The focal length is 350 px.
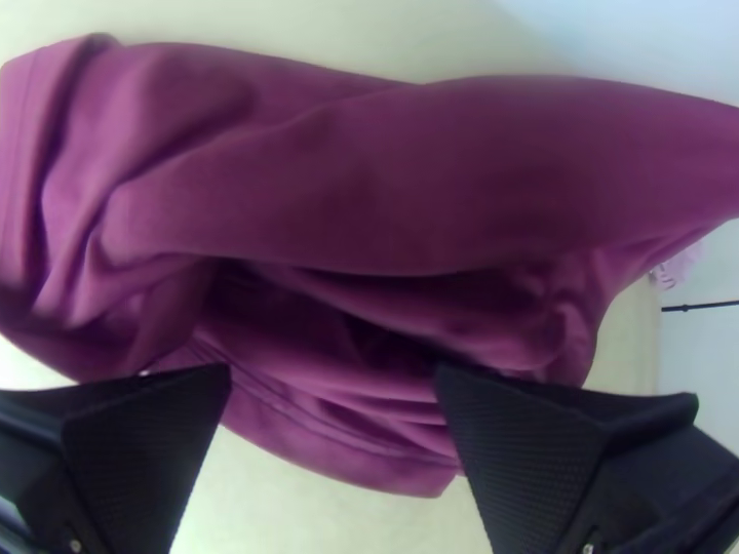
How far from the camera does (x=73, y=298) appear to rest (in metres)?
0.08

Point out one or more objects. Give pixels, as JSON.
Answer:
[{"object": "shirt", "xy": [357, 195]}]

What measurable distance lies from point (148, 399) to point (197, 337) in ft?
0.18

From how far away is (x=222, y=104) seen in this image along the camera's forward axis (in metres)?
0.11

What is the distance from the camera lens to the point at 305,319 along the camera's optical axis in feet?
0.40

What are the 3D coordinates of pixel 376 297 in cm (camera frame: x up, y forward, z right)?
(-0.7, 12.5, 0.2)

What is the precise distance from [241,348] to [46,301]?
0.232 ft

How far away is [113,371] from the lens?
0.09 m

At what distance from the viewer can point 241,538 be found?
11.3cm

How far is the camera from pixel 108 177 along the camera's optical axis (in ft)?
0.27

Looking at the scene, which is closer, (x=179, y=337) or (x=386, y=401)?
(x=179, y=337)

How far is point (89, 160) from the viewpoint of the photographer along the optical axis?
0.08 meters

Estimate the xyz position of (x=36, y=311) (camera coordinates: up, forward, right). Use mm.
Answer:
(-11, 76, -107)

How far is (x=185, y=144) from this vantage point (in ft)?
0.33

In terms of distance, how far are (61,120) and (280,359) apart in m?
0.12

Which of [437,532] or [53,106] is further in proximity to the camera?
[437,532]

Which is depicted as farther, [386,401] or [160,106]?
[386,401]

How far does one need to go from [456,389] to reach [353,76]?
157mm
